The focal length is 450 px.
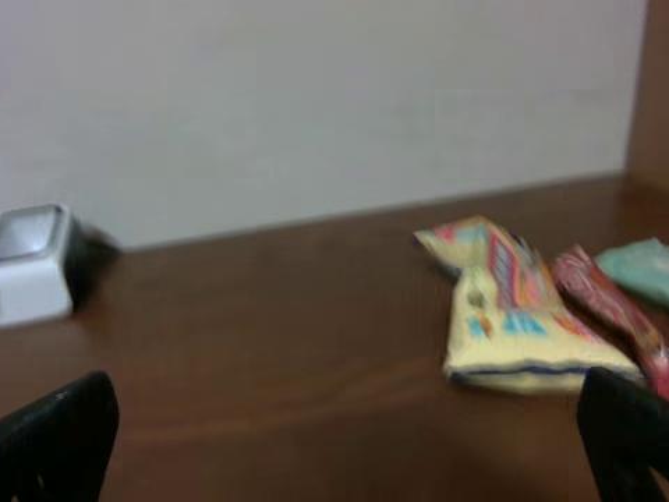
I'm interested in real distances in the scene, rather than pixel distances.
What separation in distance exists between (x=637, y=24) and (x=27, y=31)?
74.0 cm

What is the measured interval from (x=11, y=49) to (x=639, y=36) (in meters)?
0.767

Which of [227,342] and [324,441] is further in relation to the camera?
[227,342]

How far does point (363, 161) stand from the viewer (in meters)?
0.605

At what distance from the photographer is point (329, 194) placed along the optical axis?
61.9 centimetres

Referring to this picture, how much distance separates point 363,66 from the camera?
55.3cm

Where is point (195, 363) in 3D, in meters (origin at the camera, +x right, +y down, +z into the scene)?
(-0.120, 0.097, 0.394)

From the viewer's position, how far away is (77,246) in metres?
0.528

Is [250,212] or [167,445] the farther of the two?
[250,212]

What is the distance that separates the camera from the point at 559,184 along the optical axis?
2.117 ft

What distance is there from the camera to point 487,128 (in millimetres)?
615

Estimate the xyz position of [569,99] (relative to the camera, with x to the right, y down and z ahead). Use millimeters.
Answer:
(325, -210, 616)

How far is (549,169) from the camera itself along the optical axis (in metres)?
0.658

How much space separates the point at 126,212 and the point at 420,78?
41.3 centimetres

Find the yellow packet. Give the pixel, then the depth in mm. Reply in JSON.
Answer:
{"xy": [513, 310], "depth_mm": 315}

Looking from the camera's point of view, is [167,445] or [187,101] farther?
[187,101]

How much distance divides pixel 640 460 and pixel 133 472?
1.025 ft

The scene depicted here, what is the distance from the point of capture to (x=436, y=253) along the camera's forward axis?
1.381 ft
